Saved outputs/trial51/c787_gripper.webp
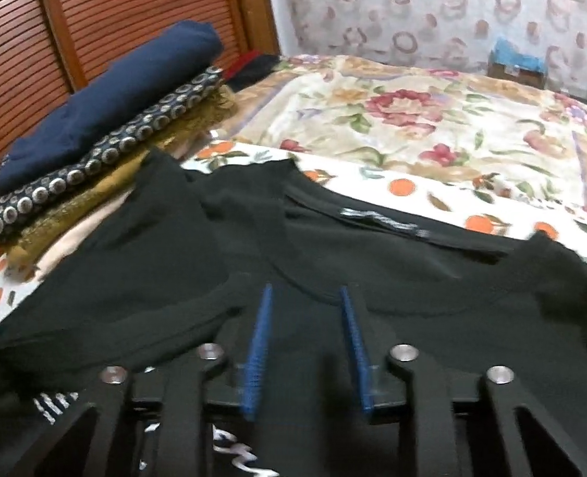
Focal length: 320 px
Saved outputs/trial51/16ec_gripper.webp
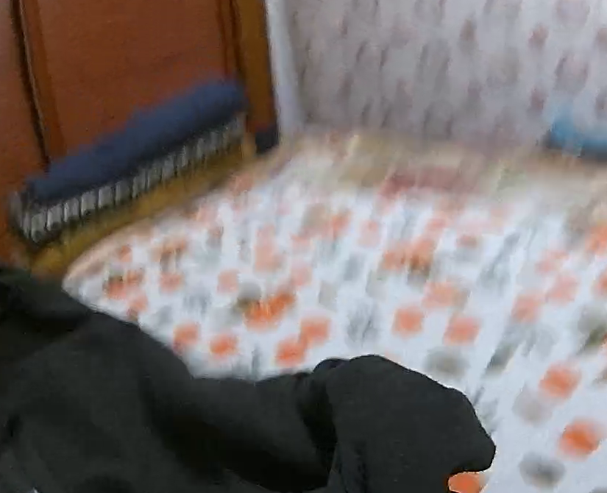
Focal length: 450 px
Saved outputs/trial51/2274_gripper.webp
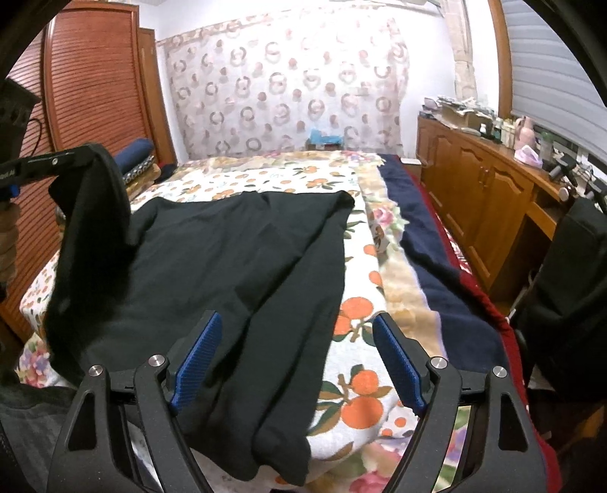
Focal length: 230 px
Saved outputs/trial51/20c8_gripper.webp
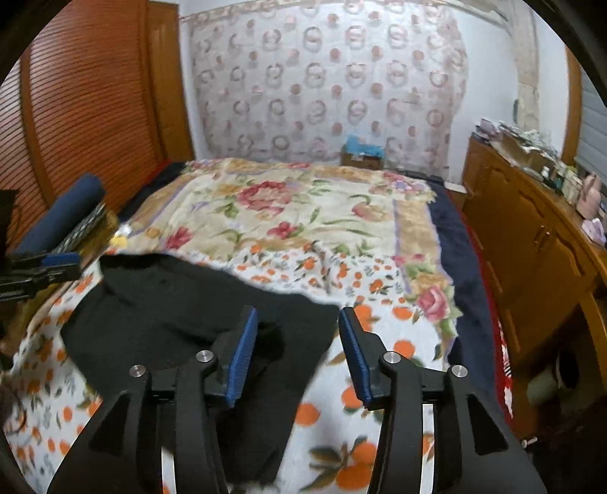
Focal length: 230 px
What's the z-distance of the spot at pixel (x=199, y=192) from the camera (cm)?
103.9 centimeters.
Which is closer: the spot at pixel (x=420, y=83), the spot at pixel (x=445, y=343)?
The spot at pixel (x=445, y=343).
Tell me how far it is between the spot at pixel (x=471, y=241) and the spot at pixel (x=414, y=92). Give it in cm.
129.8 centimeters.
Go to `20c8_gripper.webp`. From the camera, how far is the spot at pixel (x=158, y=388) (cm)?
6.0 centimeters.
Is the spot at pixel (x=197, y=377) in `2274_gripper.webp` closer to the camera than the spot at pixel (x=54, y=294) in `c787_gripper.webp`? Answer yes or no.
Yes.
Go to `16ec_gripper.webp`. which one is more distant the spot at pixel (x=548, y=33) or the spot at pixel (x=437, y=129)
The spot at pixel (x=437, y=129).
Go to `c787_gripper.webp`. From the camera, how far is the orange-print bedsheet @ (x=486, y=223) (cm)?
19.3 centimeters.
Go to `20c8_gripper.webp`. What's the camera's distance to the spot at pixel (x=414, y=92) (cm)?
128.2 centimeters.
